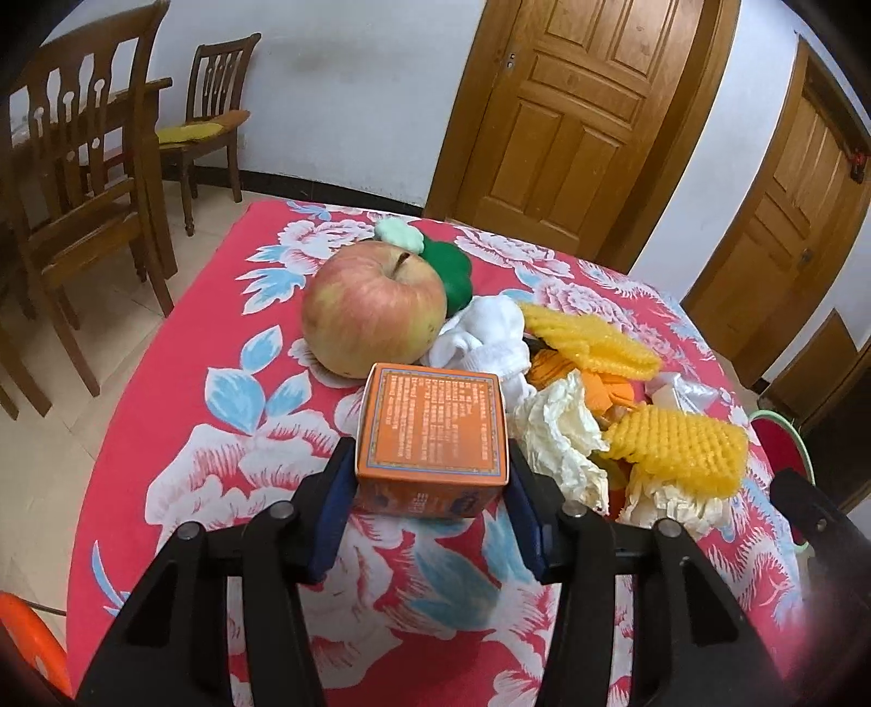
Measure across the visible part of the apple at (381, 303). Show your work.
True size ≈ 7.3 cm
Opposite edges: (301, 330), (442, 283)
Size in pixels = sqrt((442 - 301)^2 + (330 - 283)^2) = 149 px
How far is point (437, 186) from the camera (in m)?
1.325
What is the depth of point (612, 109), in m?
1.018
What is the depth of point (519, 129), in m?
1.258
